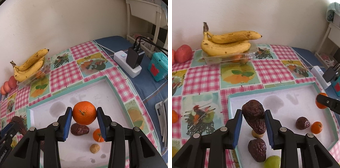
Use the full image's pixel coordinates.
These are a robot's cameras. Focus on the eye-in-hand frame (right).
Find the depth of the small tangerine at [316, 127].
Estimated at 7.4 in.
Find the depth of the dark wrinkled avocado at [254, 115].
Estimated at 4.5 in.
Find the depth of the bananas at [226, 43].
Estimated at 11.6 in.
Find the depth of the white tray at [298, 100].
Estimated at 10.3 in.
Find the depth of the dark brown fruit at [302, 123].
Estimated at 7.4 in.
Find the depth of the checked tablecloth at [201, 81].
Estimated at 9.7 in.
